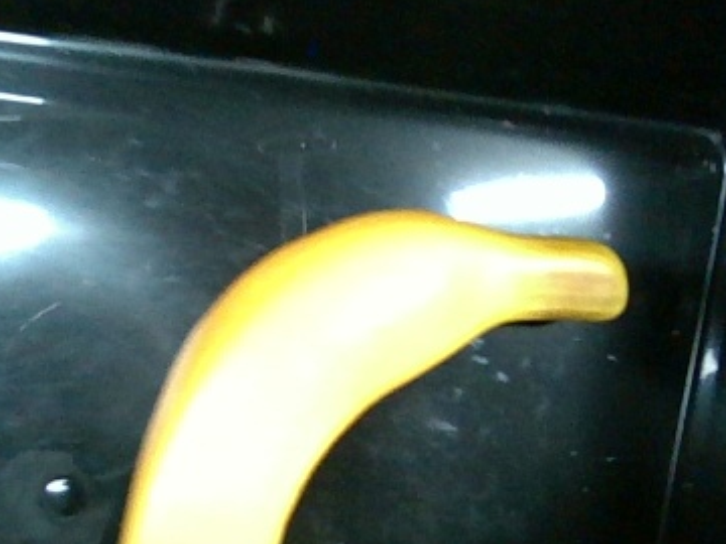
<question>Compare the depth of the surface at (301,399) and the surface at (420,440); which is closer to the camera?</question>
<answer>the surface at (301,399)</answer>
<question>Does the surface at (63,206) or the surface at (180,508) sit farther from the camera?</question>
<answer>the surface at (63,206)</answer>
<question>Give the depth of the surface at (724,154) relative to the camera.</question>
<answer>approx. 7.8 inches</answer>
